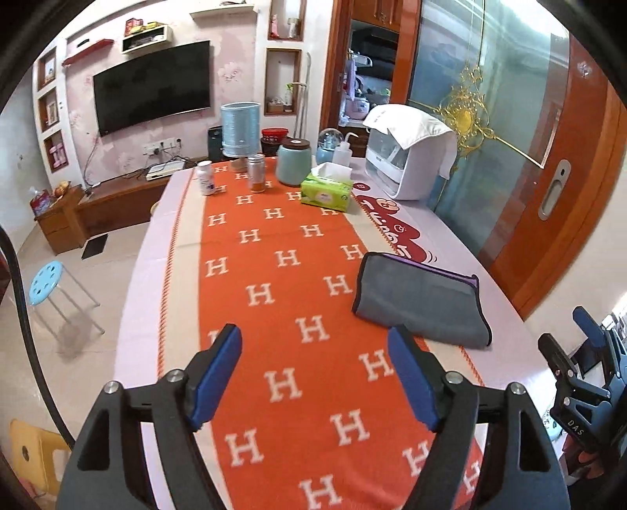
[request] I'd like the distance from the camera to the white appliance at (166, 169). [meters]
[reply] approximately 1.609 m
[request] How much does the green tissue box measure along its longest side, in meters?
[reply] approximately 0.132 m
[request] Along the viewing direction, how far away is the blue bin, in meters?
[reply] approximately 0.641 m
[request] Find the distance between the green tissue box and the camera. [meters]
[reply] approximately 0.622 m
